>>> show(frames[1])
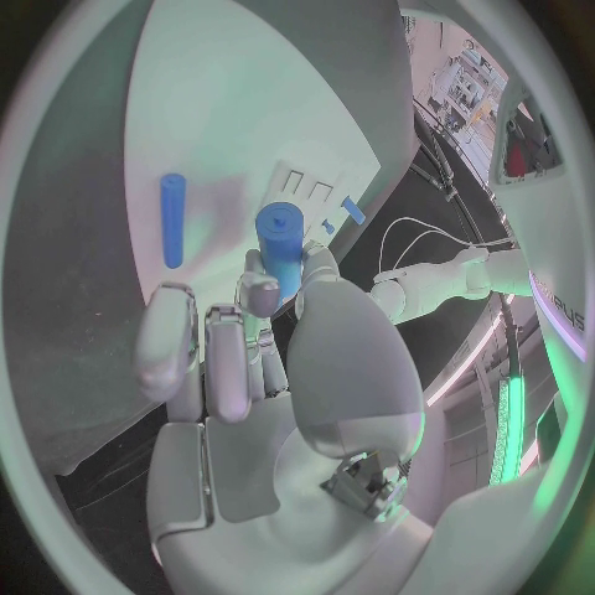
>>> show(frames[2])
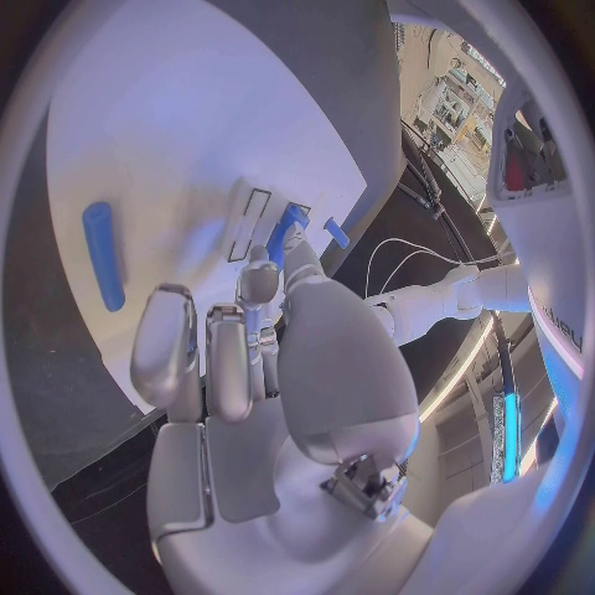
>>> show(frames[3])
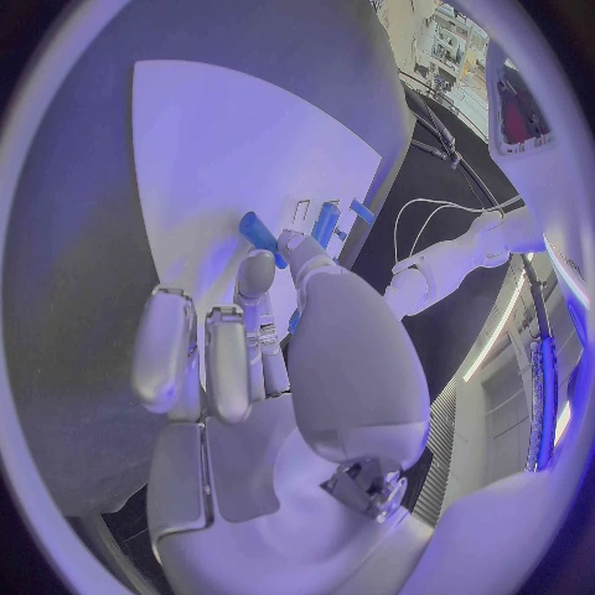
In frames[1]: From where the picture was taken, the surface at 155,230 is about eight centimetres away.
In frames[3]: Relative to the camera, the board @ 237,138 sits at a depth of eight centimetres.
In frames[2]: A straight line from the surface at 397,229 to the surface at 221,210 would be seventy-three centimetres long.
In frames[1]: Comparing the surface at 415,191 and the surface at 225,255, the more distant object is the surface at 415,191.
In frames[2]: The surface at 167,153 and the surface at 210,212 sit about five centimetres from each other.
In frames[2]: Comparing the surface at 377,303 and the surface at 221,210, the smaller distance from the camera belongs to the surface at 221,210.
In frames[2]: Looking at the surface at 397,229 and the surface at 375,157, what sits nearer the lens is the surface at 375,157.
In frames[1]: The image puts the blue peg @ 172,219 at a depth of eight centimetres.
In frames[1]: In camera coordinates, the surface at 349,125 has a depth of fourteen centimetres.
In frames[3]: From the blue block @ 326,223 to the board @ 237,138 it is twelve centimetres.
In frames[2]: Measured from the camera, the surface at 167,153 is six centimetres away.
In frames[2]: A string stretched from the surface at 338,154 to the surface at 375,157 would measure fourteen centimetres.
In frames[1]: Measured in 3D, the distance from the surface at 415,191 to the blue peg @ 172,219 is eighty-two centimetres.
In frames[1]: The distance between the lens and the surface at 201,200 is ten centimetres.
